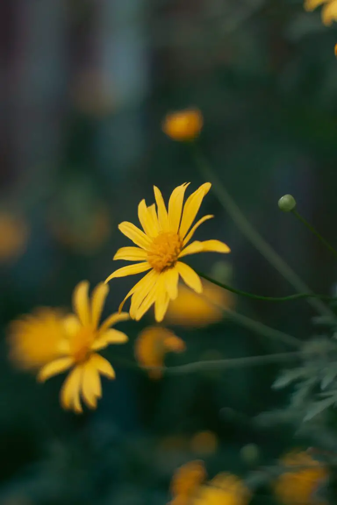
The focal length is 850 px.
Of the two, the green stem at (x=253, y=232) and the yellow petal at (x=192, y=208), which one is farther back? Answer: the green stem
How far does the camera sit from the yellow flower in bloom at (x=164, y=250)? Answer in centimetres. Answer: 28.3cm
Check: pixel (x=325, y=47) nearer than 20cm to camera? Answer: no
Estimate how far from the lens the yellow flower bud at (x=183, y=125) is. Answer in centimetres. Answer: 34.4cm
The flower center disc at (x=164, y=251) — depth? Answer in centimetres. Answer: 28.3cm
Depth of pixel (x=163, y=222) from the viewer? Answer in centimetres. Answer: 28.9cm
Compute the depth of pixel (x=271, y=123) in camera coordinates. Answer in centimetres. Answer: 45.5cm
